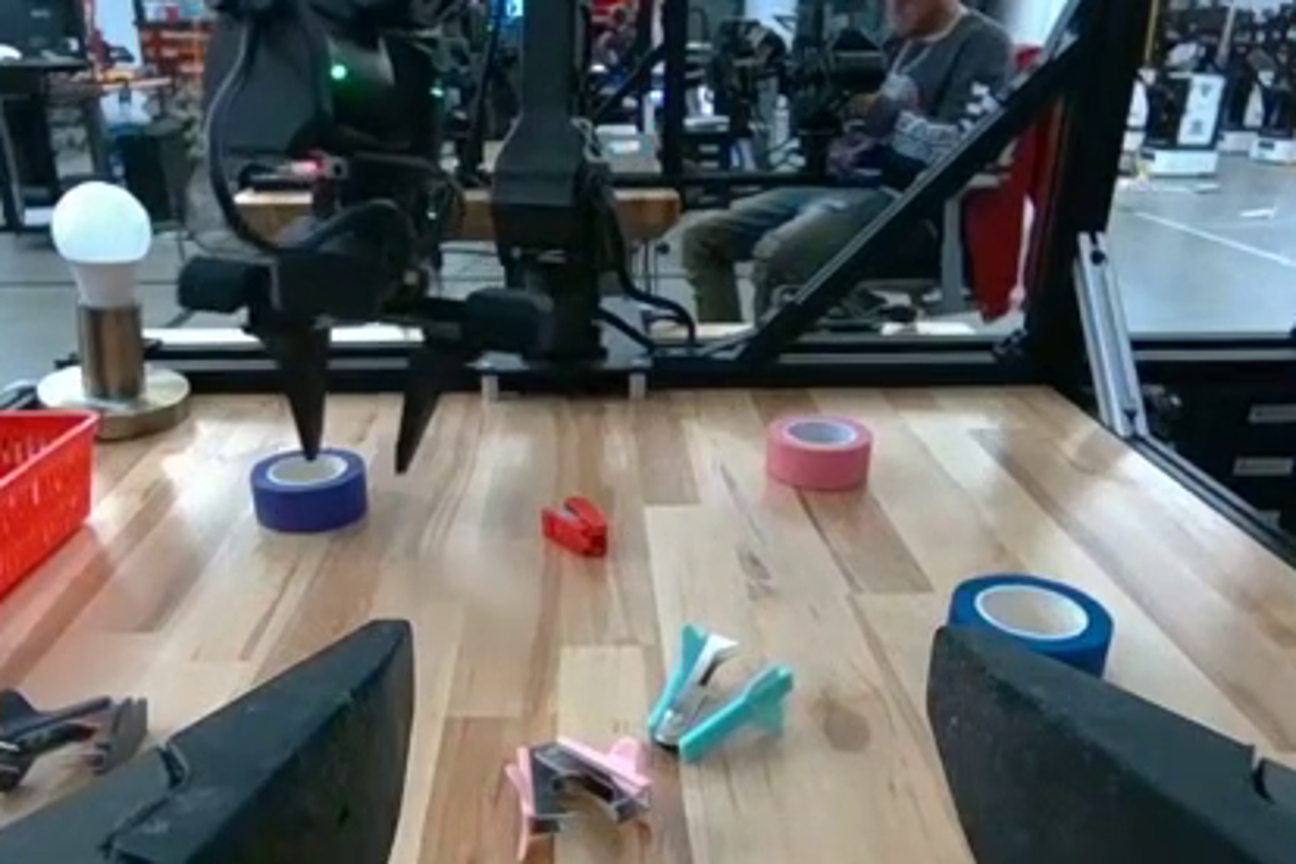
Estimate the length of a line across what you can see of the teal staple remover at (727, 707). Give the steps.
True span ≈ 4.5 cm
Endpoints: (669, 684), (780, 728)
Apparent span = √((780 - 669)² + (728 - 684)²) = 119 px
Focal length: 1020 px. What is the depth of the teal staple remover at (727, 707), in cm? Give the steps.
Depth = focal length × true span / apparent span = 1020 × 4.5 / 119 = 38.6 cm
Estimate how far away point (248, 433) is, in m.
0.676
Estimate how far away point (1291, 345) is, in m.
0.735
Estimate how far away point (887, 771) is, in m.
0.364
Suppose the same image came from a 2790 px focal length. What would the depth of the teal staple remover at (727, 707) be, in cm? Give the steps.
Depth = focal length × true span / apparent span = 2790 × 4.5 / 119 = 105.5 cm
